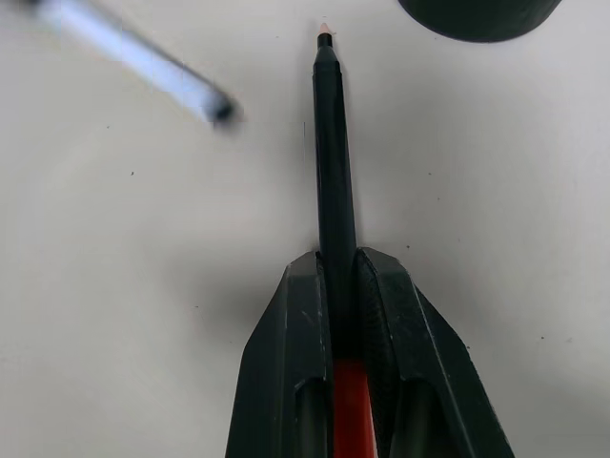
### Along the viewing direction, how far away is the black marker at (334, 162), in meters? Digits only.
0.104

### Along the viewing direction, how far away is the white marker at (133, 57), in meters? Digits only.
0.116

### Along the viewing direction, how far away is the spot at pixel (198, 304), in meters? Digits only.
0.096

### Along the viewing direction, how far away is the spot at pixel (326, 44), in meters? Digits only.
0.118

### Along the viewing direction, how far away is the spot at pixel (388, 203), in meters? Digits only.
0.103

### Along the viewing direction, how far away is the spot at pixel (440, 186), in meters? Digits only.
0.105

